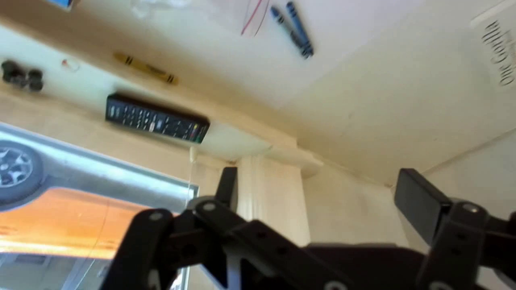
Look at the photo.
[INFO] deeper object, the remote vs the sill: the sill
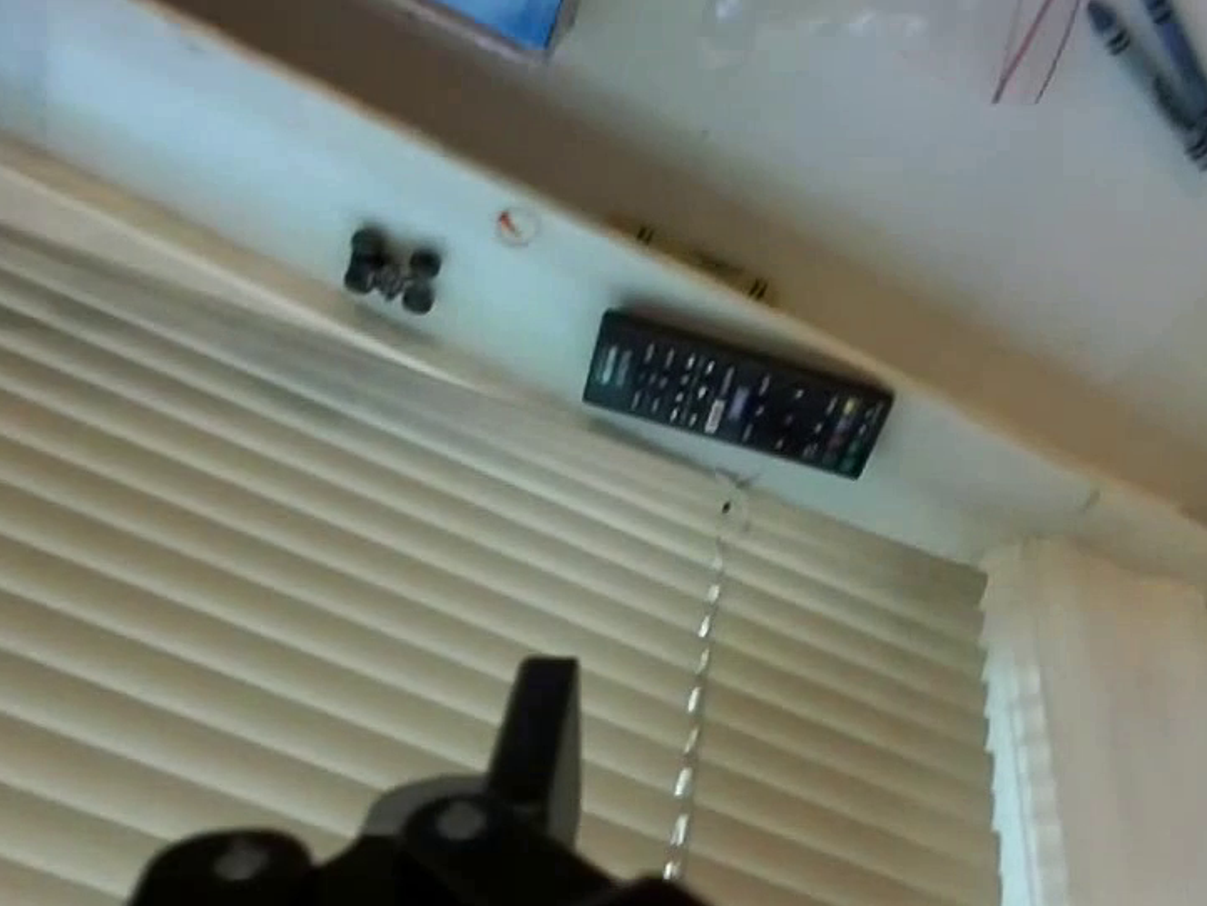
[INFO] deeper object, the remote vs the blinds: the remote
